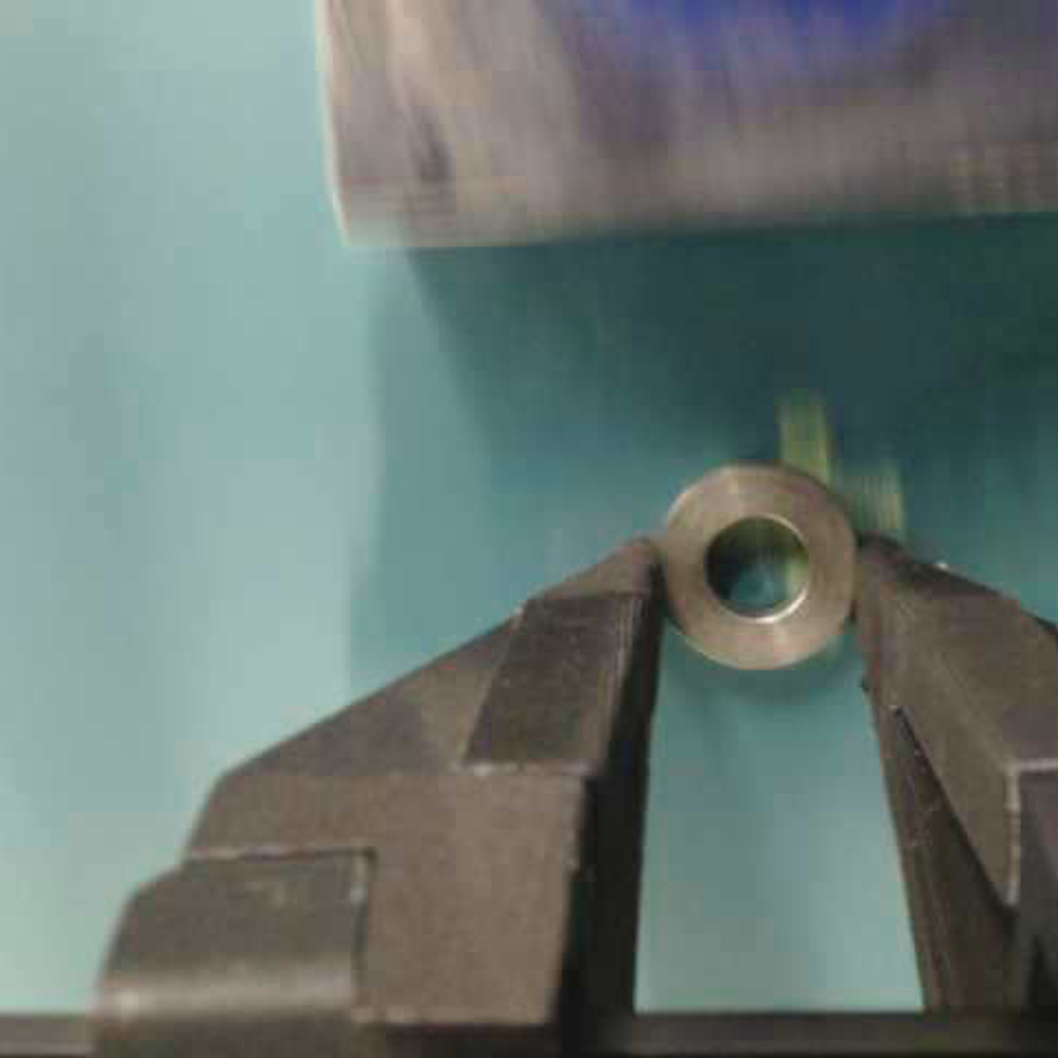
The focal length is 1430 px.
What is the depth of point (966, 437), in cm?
16.2
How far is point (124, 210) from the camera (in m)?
0.158
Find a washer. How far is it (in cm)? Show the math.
Location: (763, 635)
Opposite edges: (753, 465), (763, 669)
Size in pixels = sqrt((763 - 753)^2 + (669 - 465)^2) = 204 px
Physical size: about 2.3 cm
Distance = focal length * physical size / size in pixels = 1430 * 2.3 / 204 = 16.1 cm
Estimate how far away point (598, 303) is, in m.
0.159
